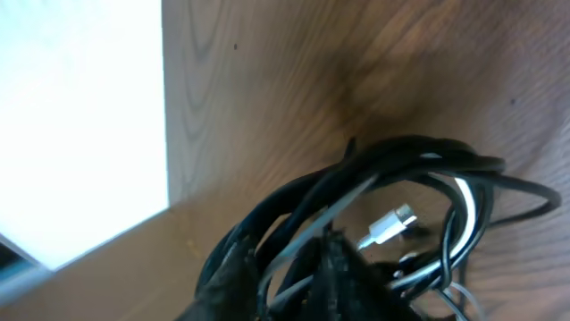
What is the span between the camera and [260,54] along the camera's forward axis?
1.026 ft

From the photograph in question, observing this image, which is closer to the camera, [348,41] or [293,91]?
[348,41]

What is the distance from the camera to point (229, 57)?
356 mm

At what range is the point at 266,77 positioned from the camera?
322mm

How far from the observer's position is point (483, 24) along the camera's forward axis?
16.5 centimetres

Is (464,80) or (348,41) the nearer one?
(464,80)

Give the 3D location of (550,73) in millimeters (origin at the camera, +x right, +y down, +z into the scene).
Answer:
(141, -46, 154)

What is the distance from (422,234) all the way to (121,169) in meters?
0.64

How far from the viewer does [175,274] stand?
2.898 feet

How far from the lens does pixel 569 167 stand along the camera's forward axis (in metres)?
0.17

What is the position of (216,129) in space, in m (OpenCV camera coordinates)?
(-0.109, -0.050, 0.464)

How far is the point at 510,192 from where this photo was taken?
19.3cm

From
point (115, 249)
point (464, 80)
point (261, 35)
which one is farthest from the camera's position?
point (115, 249)

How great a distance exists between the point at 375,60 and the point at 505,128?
0.10 meters

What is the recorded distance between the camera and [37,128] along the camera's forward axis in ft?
1.48

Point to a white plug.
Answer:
(390, 226)

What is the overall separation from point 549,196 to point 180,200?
787mm

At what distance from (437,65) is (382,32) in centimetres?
4.5
